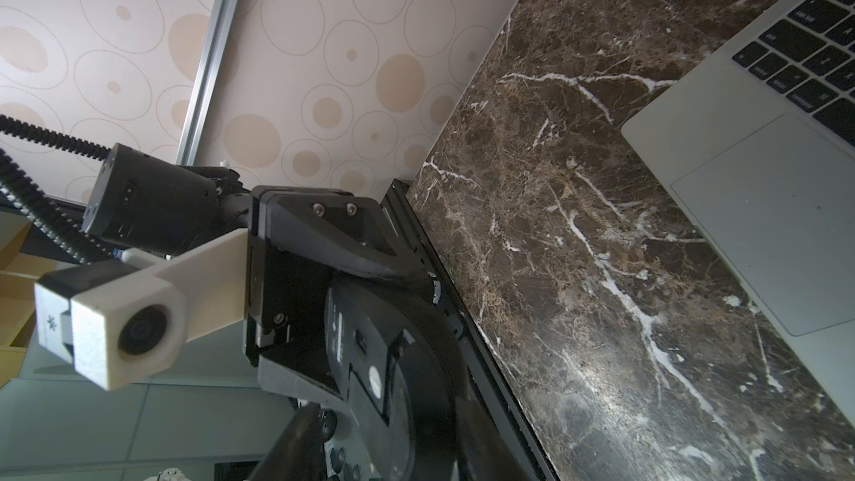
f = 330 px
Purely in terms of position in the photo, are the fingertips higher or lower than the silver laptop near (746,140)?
lower
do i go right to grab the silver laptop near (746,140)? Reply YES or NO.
YES
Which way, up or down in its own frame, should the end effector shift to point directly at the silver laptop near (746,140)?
up
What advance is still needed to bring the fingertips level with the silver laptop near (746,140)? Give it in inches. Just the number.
8.4
